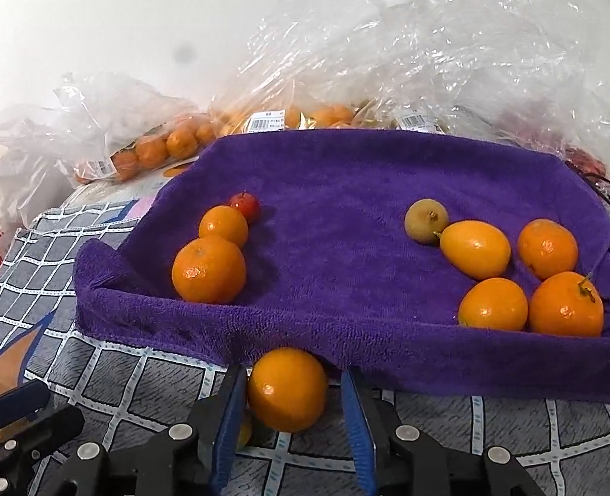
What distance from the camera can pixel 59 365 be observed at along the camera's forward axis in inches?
5.49

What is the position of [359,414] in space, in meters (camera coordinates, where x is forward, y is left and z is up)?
(0.081, -0.016, -0.048)

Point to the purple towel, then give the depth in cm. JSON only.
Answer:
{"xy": [339, 249], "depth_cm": 19.0}

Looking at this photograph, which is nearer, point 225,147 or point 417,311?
point 417,311

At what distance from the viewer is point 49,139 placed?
0.23 m

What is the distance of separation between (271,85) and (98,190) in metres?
0.26

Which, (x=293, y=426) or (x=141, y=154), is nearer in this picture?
(x=293, y=426)

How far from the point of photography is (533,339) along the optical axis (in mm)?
93

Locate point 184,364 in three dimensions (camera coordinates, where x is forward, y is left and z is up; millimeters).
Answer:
(141, 61, -57)

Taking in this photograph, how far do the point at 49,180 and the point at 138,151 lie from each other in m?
0.24

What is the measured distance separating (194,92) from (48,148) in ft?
0.76

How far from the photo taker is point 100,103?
24.7 cm

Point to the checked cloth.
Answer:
(586,484)

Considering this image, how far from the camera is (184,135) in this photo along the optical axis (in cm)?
36.0

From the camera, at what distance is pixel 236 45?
354mm

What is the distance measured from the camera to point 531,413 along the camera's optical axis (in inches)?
3.89

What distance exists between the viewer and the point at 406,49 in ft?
0.86

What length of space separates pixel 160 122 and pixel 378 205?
27.1 cm

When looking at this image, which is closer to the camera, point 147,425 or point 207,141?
point 147,425
